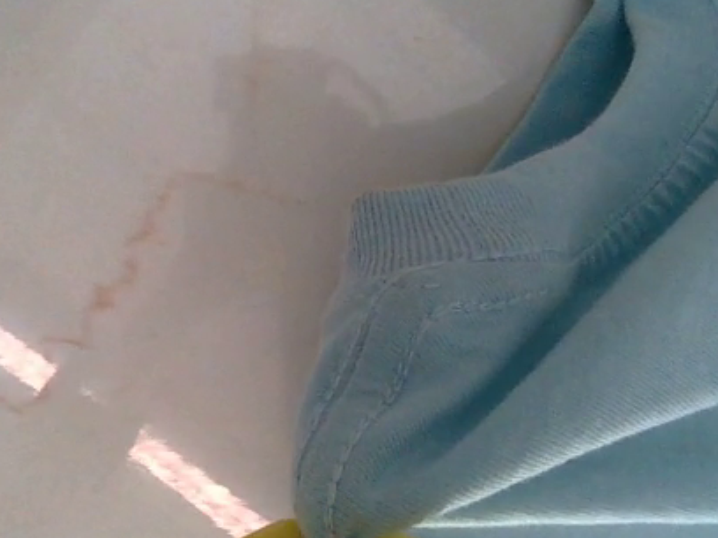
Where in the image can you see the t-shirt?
[597, 373]

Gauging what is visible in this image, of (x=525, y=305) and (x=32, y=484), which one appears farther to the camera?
(x=32, y=484)

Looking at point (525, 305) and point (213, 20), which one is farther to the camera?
point (213, 20)

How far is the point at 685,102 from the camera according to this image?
7.22 inches

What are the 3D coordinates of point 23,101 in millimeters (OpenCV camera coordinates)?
(-88, -44, 177)

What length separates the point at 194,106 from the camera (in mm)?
183

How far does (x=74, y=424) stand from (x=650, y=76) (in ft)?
0.612

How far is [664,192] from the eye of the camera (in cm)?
17.9

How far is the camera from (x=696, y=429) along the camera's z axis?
199 mm

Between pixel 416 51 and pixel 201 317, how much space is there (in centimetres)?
9.4

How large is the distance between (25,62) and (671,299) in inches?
6.53

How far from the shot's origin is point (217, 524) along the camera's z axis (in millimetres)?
212

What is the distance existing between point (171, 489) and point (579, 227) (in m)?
0.141

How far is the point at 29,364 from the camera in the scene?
0.634 ft

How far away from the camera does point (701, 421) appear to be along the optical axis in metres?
0.199

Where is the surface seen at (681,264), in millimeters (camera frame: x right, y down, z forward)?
(72, -1, 159)

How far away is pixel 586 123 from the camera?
0.191 metres
